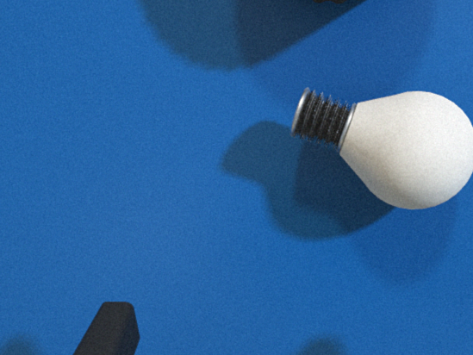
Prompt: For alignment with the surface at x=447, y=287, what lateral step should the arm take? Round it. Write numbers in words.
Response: Four centimetres right.

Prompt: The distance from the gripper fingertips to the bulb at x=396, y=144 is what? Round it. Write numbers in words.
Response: Four centimetres.

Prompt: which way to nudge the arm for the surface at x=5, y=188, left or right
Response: Left.

